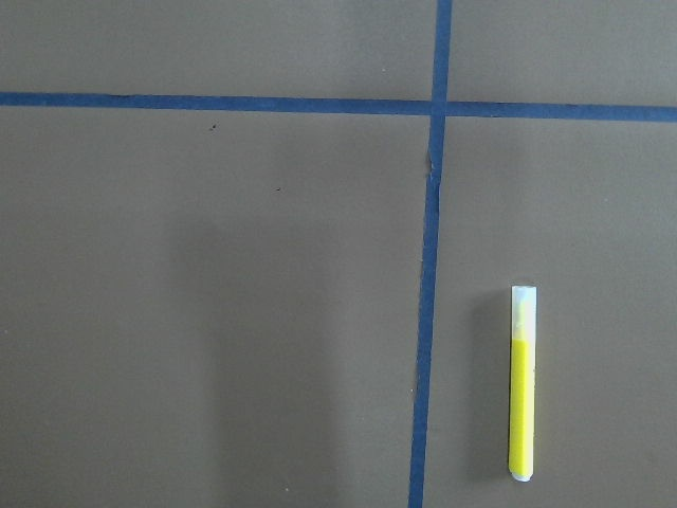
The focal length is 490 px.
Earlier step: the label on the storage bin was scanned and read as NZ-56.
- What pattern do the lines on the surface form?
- Blue lines crossing at right angles
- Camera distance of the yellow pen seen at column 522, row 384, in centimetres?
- roughly 33.2 centimetres
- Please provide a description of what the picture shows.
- A slender yellow object with a whitish end lies on a plain greyish-brown surface marked with crossing blue lines.
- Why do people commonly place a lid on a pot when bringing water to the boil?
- A lid retains heat, so the water boils sooner.
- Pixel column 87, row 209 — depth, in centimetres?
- roughly 36.1 centimetres
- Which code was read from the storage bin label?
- NZ-56
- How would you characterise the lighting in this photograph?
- Rather dim, with soft shadows
